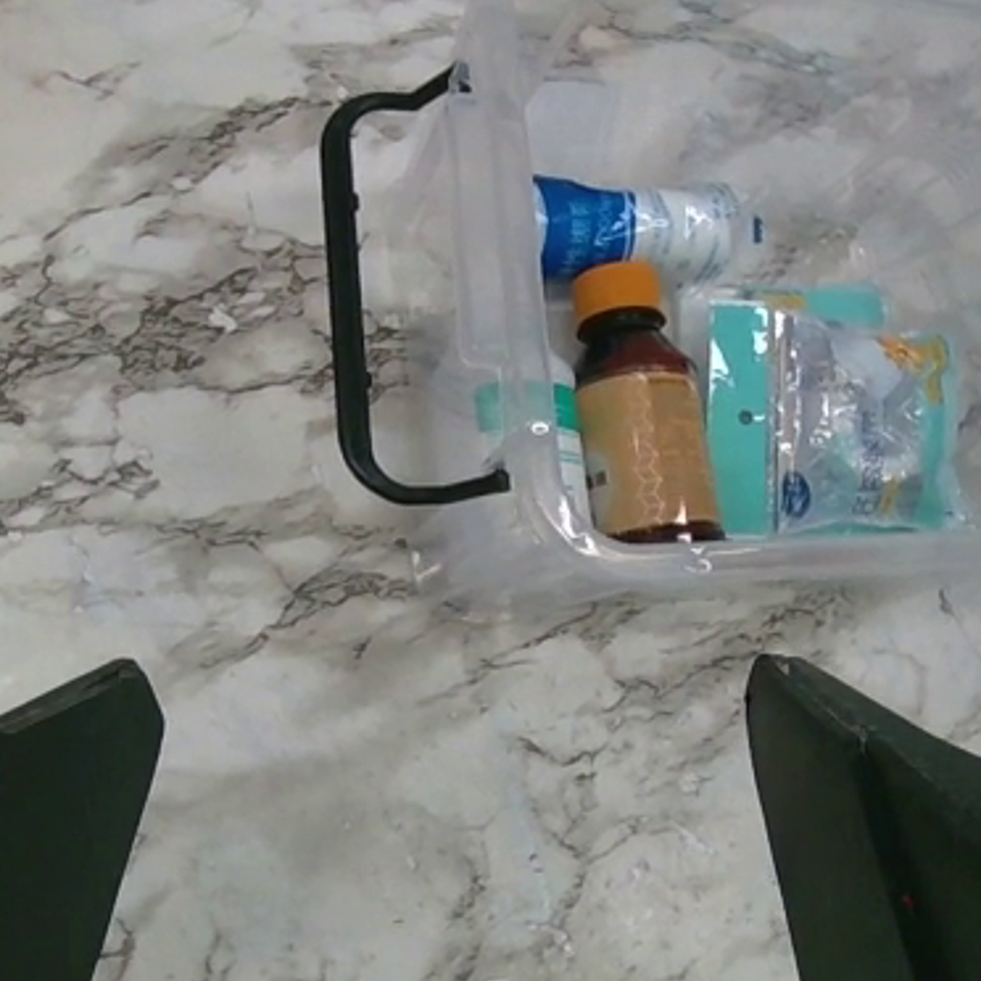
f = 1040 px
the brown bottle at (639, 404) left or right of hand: right
